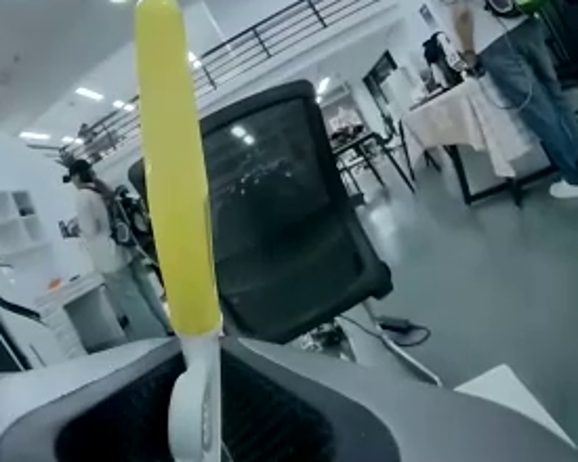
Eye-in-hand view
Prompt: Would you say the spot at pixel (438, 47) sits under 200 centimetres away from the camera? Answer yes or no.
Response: No.

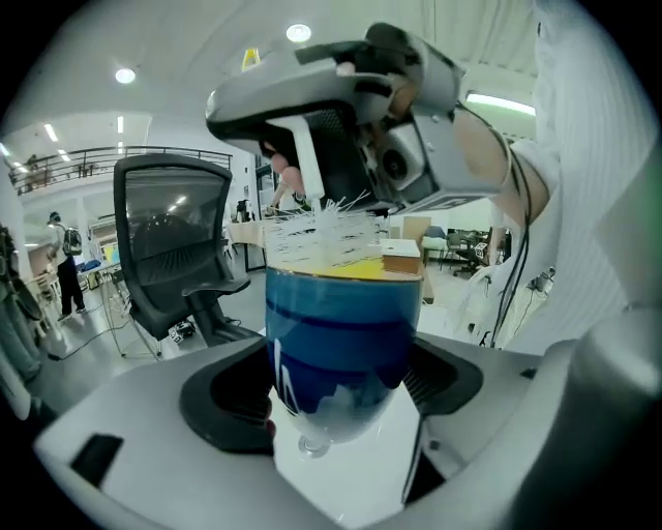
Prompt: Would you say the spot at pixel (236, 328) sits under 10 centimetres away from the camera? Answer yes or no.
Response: No.

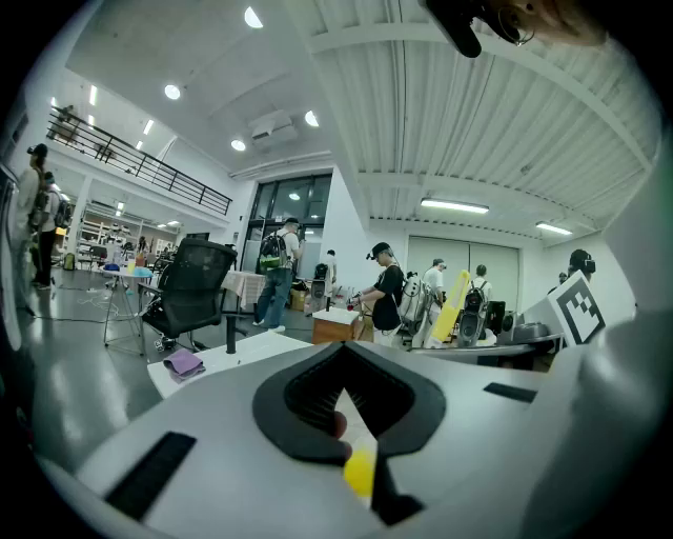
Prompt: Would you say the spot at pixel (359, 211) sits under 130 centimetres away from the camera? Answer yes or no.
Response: No.

